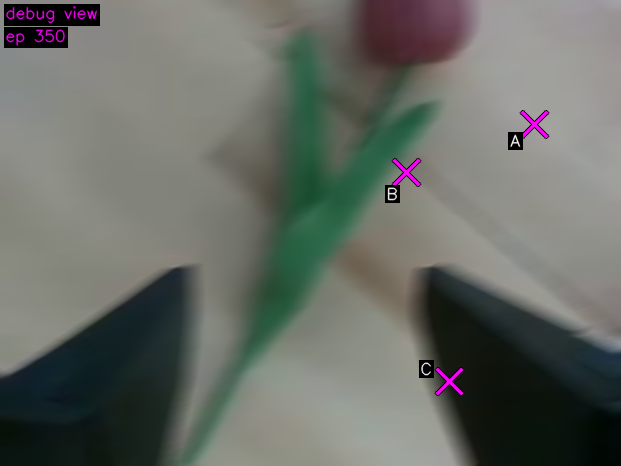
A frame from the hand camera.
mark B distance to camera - 0.20m
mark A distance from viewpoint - 0.20m
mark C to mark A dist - 0.14m
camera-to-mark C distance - 0.10m
